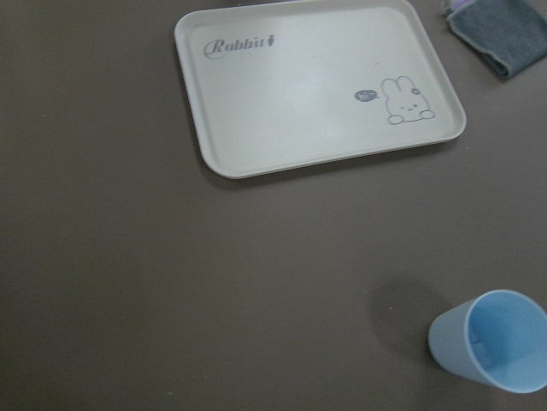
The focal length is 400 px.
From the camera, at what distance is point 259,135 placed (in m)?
0.434

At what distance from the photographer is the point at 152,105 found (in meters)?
0.435

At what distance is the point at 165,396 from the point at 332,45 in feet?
1.390

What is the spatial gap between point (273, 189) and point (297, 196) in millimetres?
25

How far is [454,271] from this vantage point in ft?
1.330

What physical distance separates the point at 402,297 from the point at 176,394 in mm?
227

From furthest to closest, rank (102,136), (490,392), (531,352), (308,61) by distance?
(308,61) → (102,136) → (490,392) → (531,352)

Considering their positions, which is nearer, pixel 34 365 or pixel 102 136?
pixel 34 365

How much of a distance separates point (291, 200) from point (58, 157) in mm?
240

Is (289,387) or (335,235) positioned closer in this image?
(289,387)

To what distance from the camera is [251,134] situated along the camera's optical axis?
0.433 meters

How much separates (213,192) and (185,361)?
16.2cm

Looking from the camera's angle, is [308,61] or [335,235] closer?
[335,235]

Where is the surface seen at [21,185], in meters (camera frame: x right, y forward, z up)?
(-0.247, 0.388, 0.022)

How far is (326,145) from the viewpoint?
0.439 meters

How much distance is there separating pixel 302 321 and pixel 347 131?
21.4 centimetres

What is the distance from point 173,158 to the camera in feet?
1.361

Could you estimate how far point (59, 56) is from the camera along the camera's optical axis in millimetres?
443

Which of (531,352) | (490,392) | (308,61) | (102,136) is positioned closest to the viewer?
(531,352)

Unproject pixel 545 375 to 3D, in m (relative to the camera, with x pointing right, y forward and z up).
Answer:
(0.208, 0.302, -0.128)

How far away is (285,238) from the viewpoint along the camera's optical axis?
0.398 meters

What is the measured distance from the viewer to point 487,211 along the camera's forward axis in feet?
1.423

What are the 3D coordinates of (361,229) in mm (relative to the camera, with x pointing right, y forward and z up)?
(91, 410, -23)
